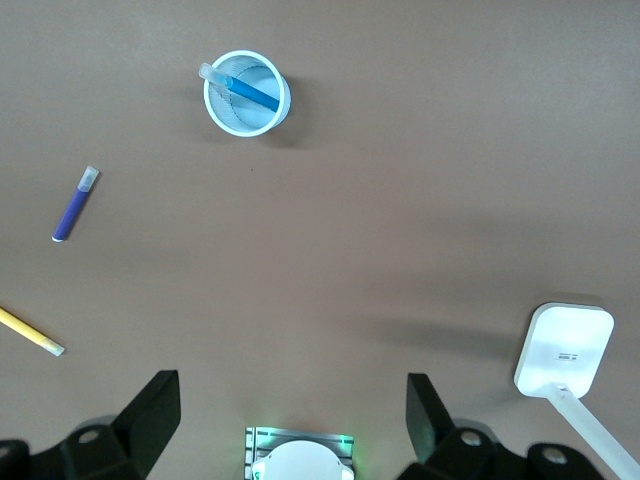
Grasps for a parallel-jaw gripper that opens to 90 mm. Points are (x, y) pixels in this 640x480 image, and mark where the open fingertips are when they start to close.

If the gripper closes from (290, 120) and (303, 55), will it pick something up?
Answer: No

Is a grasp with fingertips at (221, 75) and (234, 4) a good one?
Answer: No

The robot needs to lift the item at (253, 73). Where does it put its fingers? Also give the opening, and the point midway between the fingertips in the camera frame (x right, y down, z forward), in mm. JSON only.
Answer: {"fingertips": [[231, 44], [260, 107]], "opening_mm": 73, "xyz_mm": [-87, -188, 440]}

